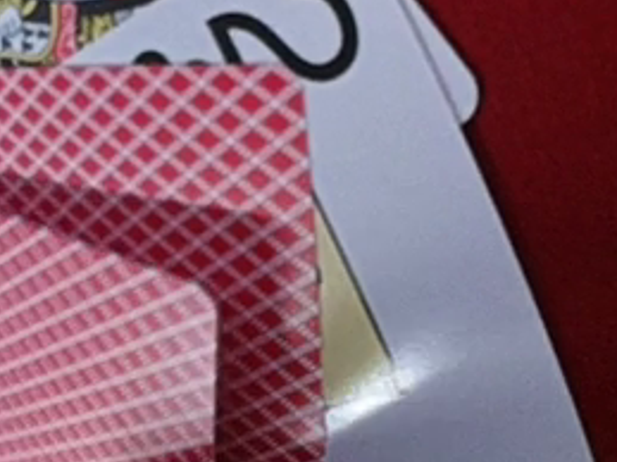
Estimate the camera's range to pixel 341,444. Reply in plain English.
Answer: From the lens, pixel 341,444 is about 9 cm away.
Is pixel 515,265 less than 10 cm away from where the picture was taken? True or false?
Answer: True
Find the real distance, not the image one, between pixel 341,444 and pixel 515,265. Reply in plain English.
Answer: As the crow flies, pixel 341,444 to pixel 515,265 is 3 cm.
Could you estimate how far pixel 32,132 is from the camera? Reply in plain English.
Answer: Looking through the camera, pixel 32,132 is about 9 cm away.
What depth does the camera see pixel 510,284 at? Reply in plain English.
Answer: Pixel 510,284 has a depth from the camera of 7 cm.
